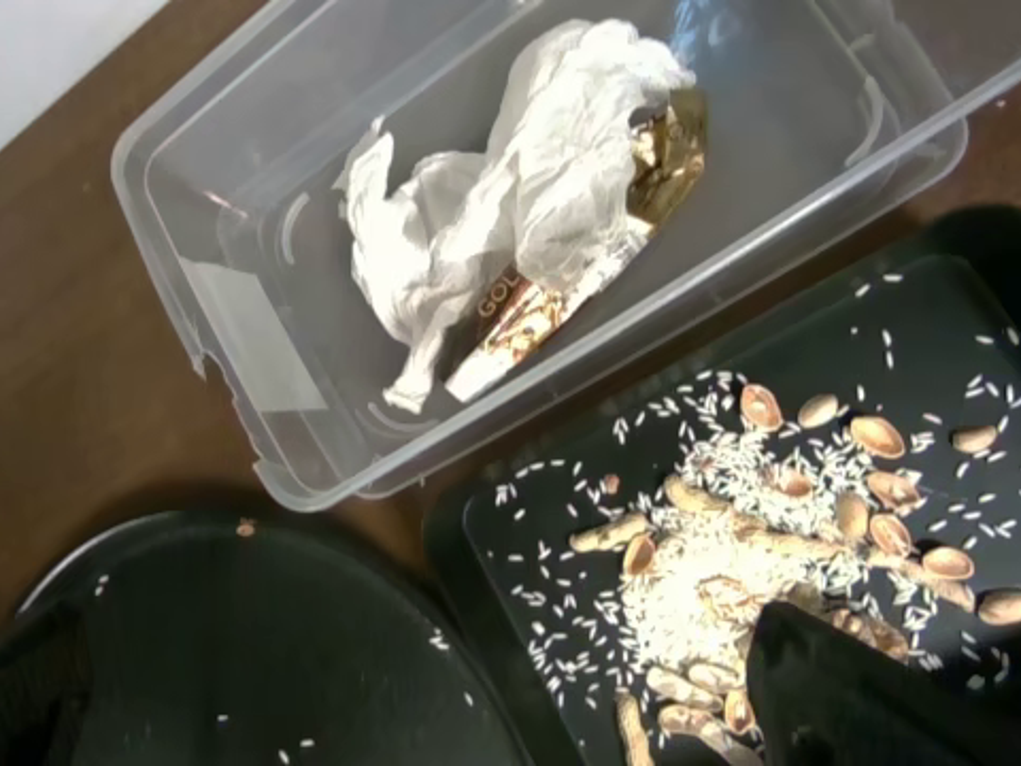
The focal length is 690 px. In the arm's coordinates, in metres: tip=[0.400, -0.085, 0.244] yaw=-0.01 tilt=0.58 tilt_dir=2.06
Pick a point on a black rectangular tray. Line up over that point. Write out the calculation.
Black rectangular tray: pixel (988, 279)
Where the gripper would land: (573, 494)
Error right in the image ≈ 0.169 m
Error up in the image ≈ 0.094 m
Image right, in the arm's axes = (cos(yaw), sin(yaw)) = (cos(-0.01), sin(-0.01)) = (1.000, -0.010)
Image up, in the arm's axes = (-sin(yaw), cos(yaw)) = (0.010, 1.000)
Move = error right · image right + error up · image up = 0.169 · (1.000, -0.010) + 0.094 · (0.010, 1.000) = (0.170, 0.092) m
Target = tip + move = (0.400, -0.085) + (0.170, 0.092) = (0.570, 0.007) m
Distance to move = √(0.170² + 0.092²) = 0.193 m
Already lined up (within 0.02 m)? 0.193 ≥ 0.02, so no
